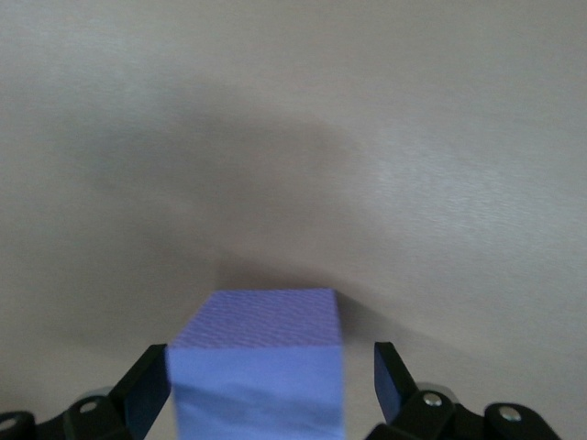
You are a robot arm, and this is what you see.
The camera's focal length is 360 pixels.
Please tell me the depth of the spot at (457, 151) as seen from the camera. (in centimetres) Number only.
16.1
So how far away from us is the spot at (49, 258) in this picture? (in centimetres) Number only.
17.9
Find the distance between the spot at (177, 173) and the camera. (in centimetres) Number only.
16.9
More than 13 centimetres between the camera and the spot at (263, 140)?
yes
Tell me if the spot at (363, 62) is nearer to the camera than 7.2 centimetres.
no
